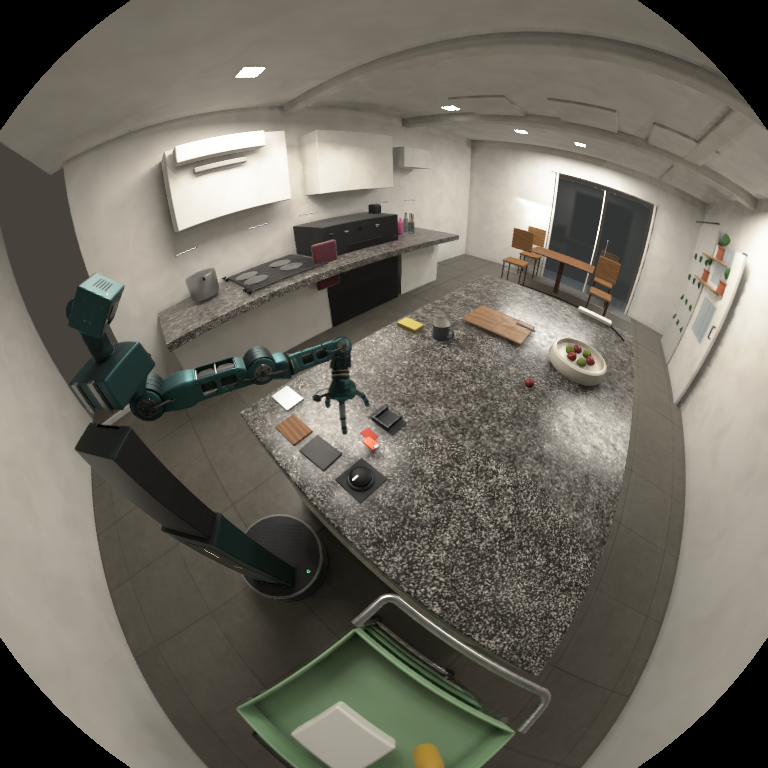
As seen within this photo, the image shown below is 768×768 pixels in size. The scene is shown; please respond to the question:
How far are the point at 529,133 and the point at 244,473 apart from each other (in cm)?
616.5

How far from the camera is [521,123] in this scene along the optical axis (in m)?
2.12

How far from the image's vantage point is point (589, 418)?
1.06 metres

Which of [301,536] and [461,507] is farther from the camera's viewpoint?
[301,536]

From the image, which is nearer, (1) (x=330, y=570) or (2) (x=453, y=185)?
(1) (x=330, y=570)

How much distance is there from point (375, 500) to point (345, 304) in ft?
10.01

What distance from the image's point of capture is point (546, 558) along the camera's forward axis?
644 millimetres

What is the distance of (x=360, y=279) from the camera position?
3.48 m

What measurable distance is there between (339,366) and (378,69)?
2.46 meters

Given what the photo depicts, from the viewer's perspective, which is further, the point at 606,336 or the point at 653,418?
the point at 653,418

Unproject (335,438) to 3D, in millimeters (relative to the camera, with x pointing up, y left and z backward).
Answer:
(-211, 188, -1047)

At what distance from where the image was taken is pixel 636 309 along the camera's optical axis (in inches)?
153.65

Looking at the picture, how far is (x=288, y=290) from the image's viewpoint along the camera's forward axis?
2.40m

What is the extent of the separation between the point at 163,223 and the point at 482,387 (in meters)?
3.25

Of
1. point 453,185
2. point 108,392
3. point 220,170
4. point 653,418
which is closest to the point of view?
point 108,392

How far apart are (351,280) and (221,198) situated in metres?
1.91

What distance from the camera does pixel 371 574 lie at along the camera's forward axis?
141.0cm

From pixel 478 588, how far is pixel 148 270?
352.8 centimetres

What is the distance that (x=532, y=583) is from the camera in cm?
59.2

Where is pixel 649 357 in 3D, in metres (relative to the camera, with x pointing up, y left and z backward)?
(0.430, -4.311, -3.018)

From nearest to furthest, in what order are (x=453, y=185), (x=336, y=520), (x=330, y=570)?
(x=336, y=520), (x=330, y=570), (x=453, y=185)

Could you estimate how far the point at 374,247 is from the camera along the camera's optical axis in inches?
129.35

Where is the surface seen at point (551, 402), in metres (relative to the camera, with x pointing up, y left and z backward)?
(-0.088, -0.793, -1.147)
